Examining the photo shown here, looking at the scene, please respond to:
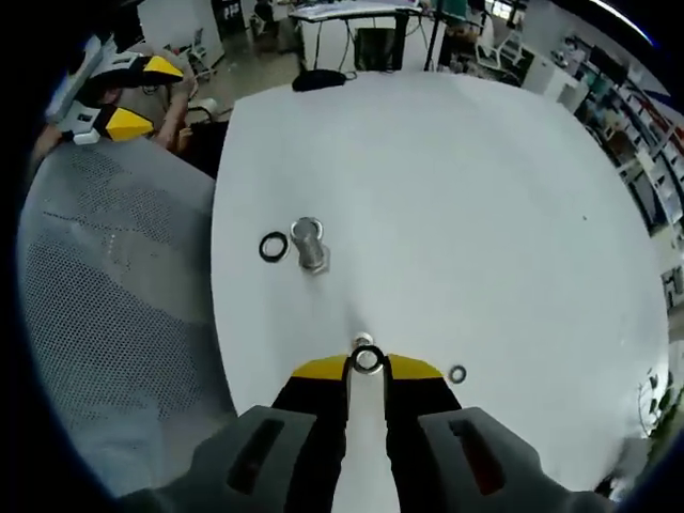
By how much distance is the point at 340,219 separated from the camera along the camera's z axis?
0.25 meters

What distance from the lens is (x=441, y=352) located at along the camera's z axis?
193 millimetres

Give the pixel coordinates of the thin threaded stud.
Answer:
(362,342)

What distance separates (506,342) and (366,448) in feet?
0.59

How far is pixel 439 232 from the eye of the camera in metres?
0.24

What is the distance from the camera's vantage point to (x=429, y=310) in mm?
208

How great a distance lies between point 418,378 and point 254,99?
55.3cm

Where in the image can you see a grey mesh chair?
[107, 321]

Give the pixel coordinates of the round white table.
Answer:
(449, 182)

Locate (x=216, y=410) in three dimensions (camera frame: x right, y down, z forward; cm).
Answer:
(-16.6, 18.2, 18.5)

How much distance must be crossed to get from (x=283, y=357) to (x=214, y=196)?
0.790 feet

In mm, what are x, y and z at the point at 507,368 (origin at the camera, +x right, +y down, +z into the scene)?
(162, 118, 181)

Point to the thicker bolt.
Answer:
(310,244)

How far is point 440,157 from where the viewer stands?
11.23 inches

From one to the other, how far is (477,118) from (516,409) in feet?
1.58

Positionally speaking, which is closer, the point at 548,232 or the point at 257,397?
the point at 257,397

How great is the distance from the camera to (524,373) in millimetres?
176

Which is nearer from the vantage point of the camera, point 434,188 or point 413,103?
point 434,188

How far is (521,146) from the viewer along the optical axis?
311 millimetres

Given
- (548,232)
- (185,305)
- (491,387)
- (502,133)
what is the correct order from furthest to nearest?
(502,133)
(548,232)
(185,305)
(491,387)

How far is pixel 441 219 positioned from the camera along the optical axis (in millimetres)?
246
